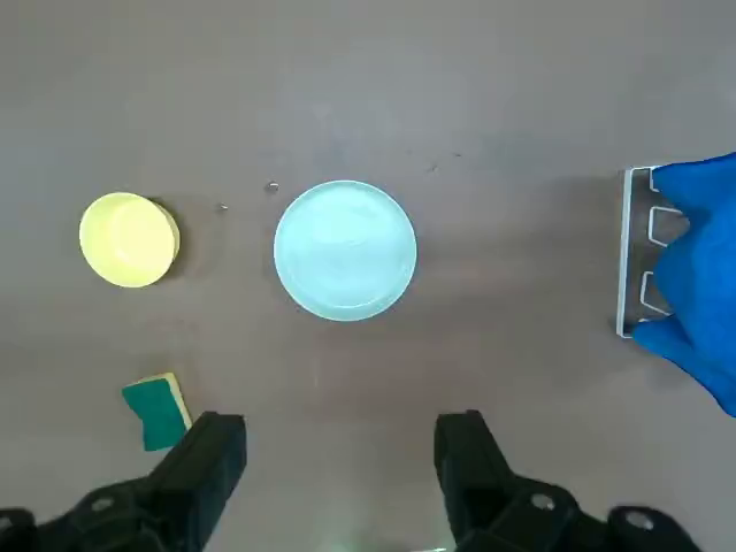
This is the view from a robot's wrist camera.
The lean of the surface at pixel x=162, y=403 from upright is 89°.
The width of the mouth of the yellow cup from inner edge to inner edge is 11.0 cm.
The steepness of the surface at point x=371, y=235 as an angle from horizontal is 0°.
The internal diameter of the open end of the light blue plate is 17.2 cm.
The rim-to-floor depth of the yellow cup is 3.7 cm.
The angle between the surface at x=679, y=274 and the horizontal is 87°.
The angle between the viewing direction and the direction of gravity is 12°.
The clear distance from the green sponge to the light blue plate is 20.4 cm.
